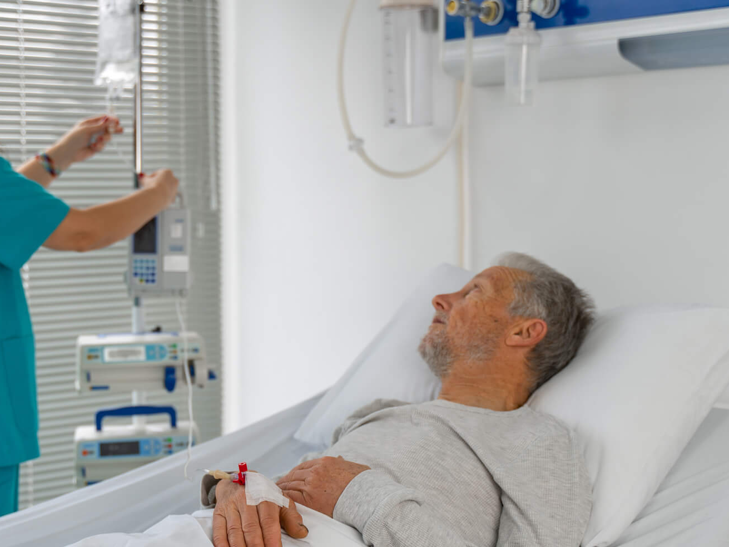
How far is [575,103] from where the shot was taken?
201 centimetres

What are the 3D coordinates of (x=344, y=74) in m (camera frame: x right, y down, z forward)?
(-0.06, -0.58, 2.60)

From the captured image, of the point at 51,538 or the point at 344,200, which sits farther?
the point at 344,200

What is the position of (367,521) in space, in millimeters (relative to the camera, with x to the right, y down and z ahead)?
(4, 344, 1208)

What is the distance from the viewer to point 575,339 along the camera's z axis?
66.8 inches

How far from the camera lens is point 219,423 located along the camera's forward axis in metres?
3.17

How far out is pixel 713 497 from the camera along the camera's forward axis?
1427 mm

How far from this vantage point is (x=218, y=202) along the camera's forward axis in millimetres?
3159

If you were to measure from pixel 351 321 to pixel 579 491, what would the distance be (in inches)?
52.6

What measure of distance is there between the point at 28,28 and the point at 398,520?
217 centimetres

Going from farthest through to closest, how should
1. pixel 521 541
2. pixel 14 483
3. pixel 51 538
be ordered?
pixel 14 483, pixel 51 538, pixel 521 541

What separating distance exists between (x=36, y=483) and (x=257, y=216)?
115cm

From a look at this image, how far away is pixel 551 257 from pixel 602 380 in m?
0.56

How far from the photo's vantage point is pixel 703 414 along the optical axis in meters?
1.54

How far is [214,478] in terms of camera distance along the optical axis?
4.54ft

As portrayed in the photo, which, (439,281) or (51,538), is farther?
(439,281)

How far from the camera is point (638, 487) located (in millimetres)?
1406

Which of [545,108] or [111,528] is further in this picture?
[545,108]

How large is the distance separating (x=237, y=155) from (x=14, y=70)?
78 cm

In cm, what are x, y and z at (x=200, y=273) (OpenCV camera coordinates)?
(-59, 0, 312)

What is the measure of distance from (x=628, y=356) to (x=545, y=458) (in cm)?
31

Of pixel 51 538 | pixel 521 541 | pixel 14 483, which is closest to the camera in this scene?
pixel 521 541

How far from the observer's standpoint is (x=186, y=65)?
9.92ft
